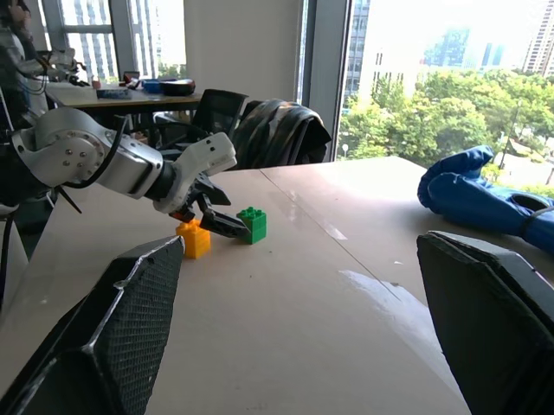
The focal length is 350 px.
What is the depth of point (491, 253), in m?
0.074
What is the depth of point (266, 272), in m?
0.415
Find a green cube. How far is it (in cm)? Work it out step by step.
Pixel: (253, 216)
Endpoints: (249, 208), (258, 240)
Size in pixels = √((258 − 249)² + (240 − 208)²) = 33 px
Physical size ≈ 4.7 cm
Distance = focal length × physical size ÷ size in pixels = 350 × 4.7 ÷ 33 = 49.8 cm
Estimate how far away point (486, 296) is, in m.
0.068
